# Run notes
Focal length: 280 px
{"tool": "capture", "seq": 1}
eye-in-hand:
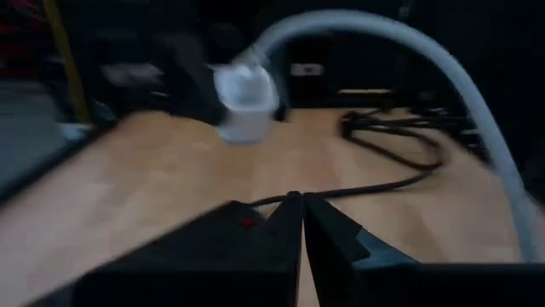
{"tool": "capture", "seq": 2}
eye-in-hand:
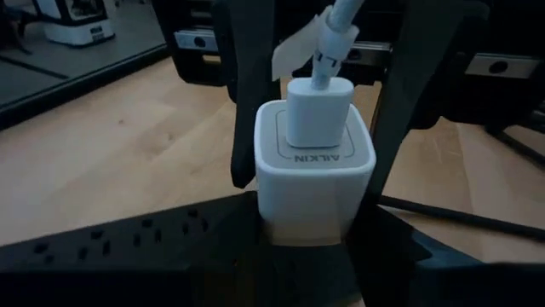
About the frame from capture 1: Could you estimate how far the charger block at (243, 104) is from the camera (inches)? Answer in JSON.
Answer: {"result_in": 8.0}
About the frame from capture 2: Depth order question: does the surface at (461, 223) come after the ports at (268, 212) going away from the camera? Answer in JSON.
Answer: {"result": true}
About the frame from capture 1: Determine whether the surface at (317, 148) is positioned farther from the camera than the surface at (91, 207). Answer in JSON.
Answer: {"result": true}
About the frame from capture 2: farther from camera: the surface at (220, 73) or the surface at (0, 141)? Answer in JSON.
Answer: {"result": "surface at (0, 141)"}
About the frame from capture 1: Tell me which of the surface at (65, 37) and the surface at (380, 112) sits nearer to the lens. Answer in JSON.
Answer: {"result": "surface at (380, 112)"}
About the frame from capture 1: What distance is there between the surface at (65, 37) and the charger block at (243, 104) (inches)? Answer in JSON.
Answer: {"result_in": 54.4}
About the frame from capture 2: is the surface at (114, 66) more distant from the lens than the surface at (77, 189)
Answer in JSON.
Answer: {"result": true}
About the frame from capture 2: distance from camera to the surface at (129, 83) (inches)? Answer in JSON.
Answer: {"result_in": 16.3}
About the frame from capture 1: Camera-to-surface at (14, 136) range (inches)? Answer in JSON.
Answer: {"result_in": 102.1}
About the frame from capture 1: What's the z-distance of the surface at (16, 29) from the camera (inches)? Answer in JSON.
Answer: {"result_in": 80.3}
